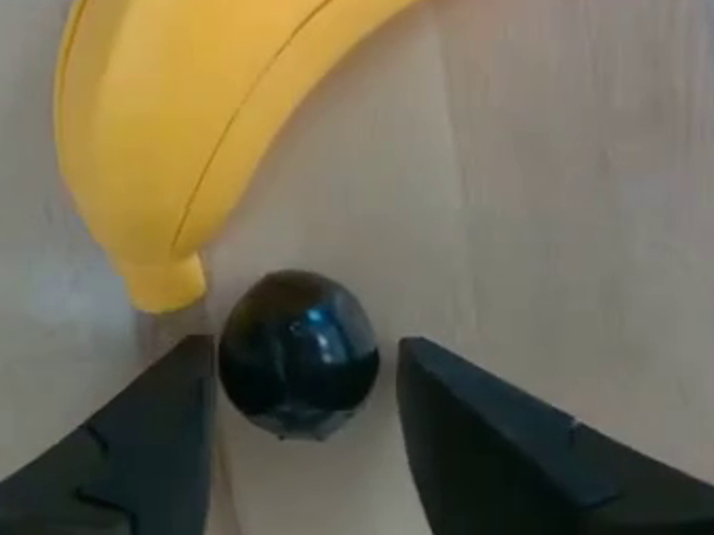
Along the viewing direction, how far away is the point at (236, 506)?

11.3 centimeters

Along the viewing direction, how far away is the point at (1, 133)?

10.8 centimeters

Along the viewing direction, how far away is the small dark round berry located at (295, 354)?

9.5 centimeters

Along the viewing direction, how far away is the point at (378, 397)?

11.5 centimeters

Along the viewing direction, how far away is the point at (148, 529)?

6.0 centimeters

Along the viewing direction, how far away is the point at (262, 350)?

9.5 centimeters

